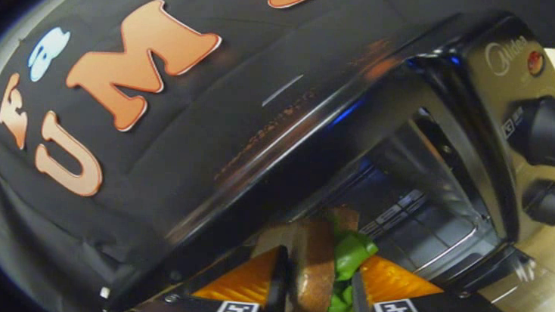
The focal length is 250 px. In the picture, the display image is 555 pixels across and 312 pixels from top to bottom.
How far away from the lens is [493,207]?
8.4 cm

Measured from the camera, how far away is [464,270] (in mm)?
119

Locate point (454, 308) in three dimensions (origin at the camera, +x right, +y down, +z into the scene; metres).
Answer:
(0.054, 0.057, 0.049)

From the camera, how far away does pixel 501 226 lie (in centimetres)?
9.1

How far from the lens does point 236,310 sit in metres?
0.068

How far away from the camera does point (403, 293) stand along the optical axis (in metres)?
0.074

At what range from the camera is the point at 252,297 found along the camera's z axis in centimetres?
8.4

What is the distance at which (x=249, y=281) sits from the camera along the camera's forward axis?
0.097m

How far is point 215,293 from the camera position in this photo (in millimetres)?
86

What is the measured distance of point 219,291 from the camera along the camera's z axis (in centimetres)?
8.7
